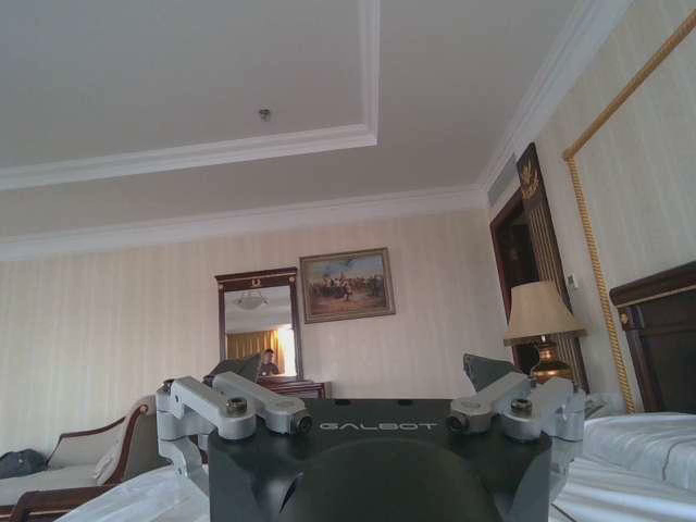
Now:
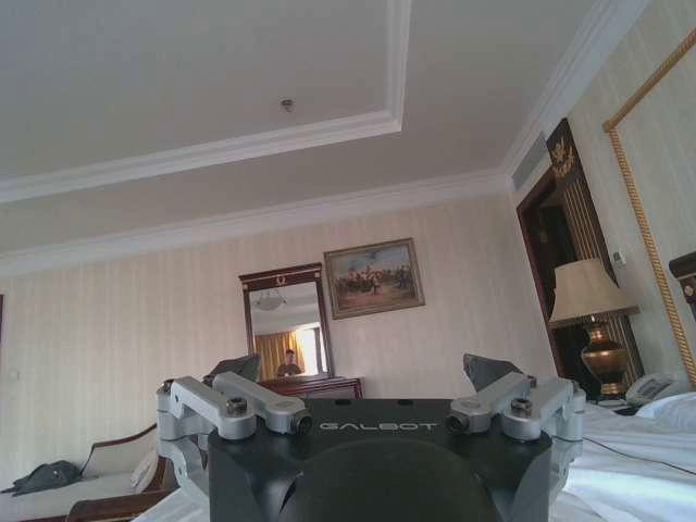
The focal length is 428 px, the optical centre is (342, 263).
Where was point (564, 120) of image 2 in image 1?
[532, 144]
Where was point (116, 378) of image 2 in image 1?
[88, 371]
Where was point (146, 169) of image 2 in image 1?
[125, 167]
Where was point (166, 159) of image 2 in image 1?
[146, 159]
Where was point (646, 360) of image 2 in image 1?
[591, 380]
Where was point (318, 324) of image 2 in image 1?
[290, 327]
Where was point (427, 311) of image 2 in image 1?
[397, 320]
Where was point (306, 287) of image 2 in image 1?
[282, 290]
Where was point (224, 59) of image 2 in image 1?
[201, 68]
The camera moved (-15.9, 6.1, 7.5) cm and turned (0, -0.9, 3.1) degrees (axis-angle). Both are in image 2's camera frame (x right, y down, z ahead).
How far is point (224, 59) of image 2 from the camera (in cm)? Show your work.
In image 1: (201, 68)
Lens distortion: small
With the camera's turn undone = (201, 68) rotated by (0, 0.9, -3.1) degrees = (198, 77)
Disparity in x = 198 - 224 = -26 px
Pixels from centre = 198 - 342 = -144 px
Depth = (focal length * move right - pixels from centre * move ahead) / disparity = (428 * (-15.9) - (-144) * 7.5) / (-26) = (-6805.2 - (-1080)) / (-26) = -5725.2 / (-26) = 220.2 cm
